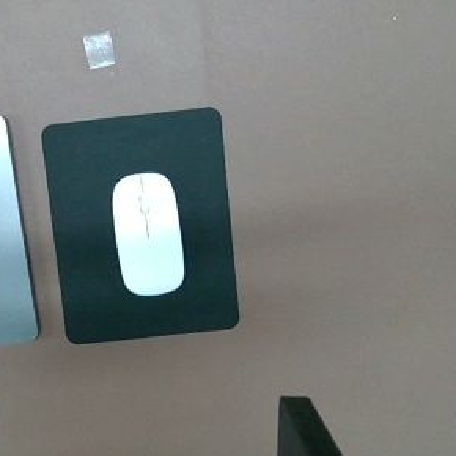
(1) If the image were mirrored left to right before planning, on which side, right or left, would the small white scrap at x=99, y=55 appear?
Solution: right
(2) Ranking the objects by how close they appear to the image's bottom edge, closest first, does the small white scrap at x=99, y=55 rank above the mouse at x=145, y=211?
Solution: no
